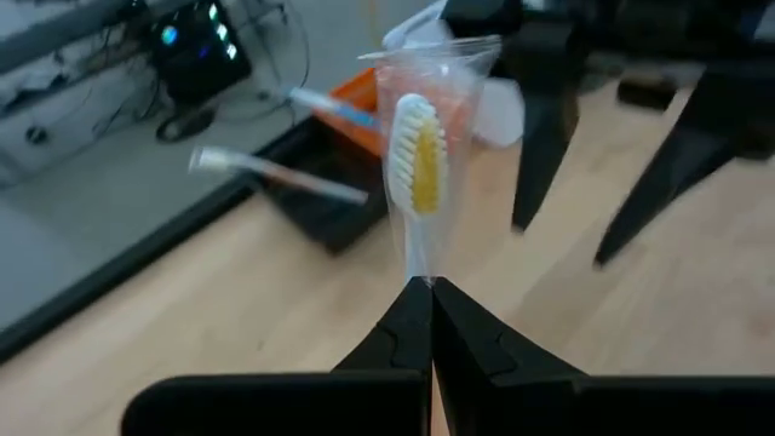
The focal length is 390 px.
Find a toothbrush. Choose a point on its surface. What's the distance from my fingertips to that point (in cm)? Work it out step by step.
Where the fingertips would meet: at (427, 290), depth ≈ 11.0 cm
Toothbrush: at (211, 158), depth ≈ 39.6 cm
Forward = object depth − fingertip depth = 39.6 − 11.0 = 28.6 cm
Right of the fingertips ≈ -19.2 cm
Down from the fingertips ≈ -8.4 cm
Total distance = √(forward² + right² + down²) = √(28.6² + (-19.2)² + (-8.4)²) = 35.5 cm
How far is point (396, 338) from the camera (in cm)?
7.0
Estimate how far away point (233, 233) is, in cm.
42.7
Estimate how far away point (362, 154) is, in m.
0.412
